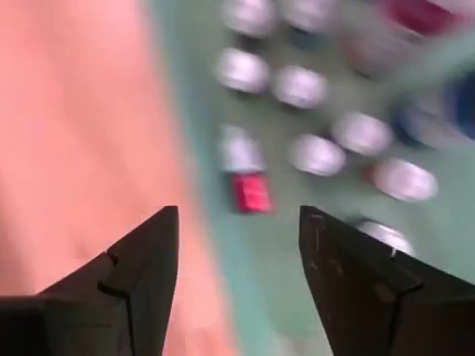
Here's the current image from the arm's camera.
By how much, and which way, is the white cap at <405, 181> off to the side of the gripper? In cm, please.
Measured left/right from the fingertips, the white cap at <405, 181> sits 8.7 centimetres right.
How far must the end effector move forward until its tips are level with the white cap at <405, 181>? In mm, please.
The fingertips would come level with the white cap at <405, 181> after a forward move of 66 millimetres.
